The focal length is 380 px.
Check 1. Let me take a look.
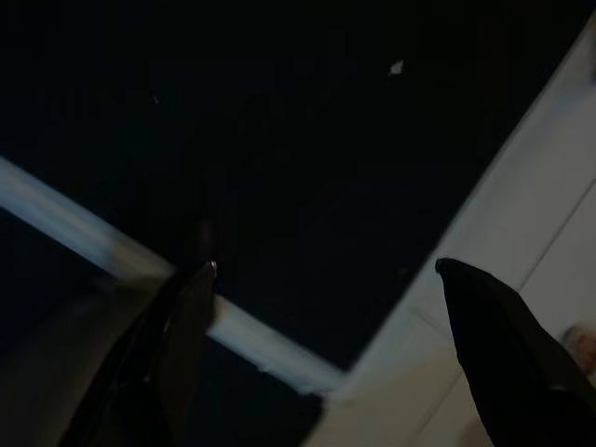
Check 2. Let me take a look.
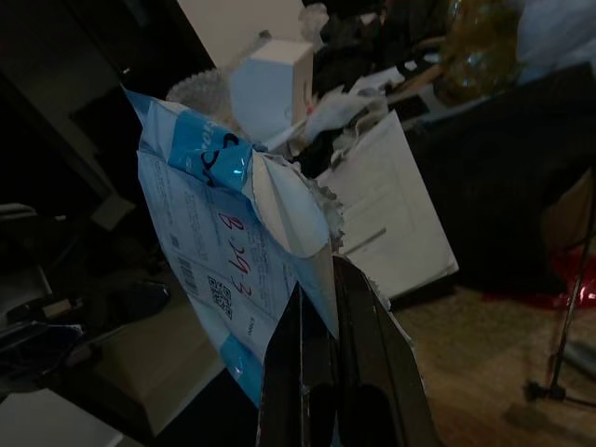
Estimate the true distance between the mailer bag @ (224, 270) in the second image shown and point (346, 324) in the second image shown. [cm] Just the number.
8.7
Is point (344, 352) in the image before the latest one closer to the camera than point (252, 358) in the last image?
no
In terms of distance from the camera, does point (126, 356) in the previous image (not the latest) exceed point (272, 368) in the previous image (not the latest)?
no
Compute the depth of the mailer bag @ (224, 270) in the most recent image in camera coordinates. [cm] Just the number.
15.2
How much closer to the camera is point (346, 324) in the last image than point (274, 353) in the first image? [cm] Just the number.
55.1
